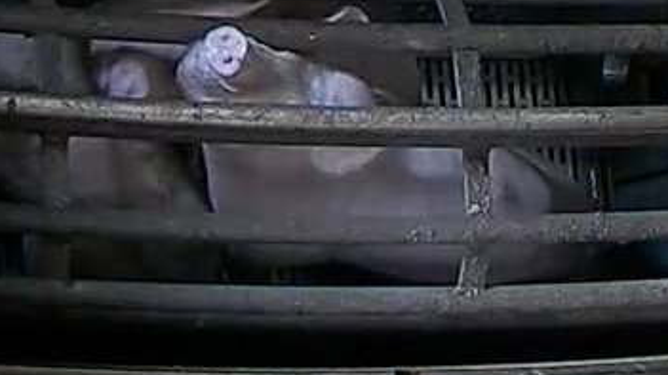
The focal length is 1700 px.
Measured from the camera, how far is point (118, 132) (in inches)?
48.5

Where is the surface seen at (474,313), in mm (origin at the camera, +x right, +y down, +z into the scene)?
(110, 98, 1336)

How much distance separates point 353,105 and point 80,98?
0.76 feet

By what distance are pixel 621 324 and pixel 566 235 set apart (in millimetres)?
126

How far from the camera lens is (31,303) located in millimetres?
1279

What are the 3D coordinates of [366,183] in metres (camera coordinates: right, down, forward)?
(0.03, 0.00, 1.42)

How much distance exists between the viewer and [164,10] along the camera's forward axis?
1455 mm

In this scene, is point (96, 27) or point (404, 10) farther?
point (404, 10)

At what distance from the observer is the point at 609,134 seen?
1.32m

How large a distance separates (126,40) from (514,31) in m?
0.31

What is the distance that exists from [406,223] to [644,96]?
38 centimetres

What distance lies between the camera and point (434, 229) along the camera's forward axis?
1308 mm

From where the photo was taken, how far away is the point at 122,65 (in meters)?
1.38

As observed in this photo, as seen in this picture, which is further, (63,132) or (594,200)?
(594,200)

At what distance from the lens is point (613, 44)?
4.60ft

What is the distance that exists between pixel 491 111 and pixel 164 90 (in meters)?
0.26

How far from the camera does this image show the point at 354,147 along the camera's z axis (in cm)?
131

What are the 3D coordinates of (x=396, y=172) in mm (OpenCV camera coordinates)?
(53, -13, 1439)

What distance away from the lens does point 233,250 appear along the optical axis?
140cm

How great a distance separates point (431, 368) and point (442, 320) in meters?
0.07
